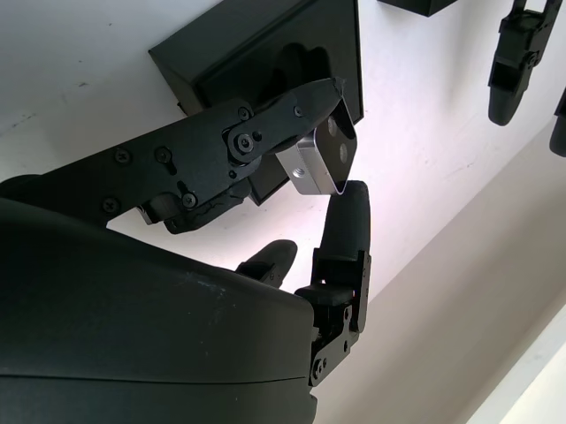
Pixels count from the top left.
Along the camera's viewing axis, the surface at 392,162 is 37.6 centimeters out.
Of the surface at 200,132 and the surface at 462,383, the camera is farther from the surface at 462,383.
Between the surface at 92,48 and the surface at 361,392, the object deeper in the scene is the surface at 361,392.
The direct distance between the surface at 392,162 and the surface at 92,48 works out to 30.3 centimeters.
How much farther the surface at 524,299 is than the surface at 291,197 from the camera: 45.4 centimeters.
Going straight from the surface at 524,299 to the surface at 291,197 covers 70.8 centimeters.
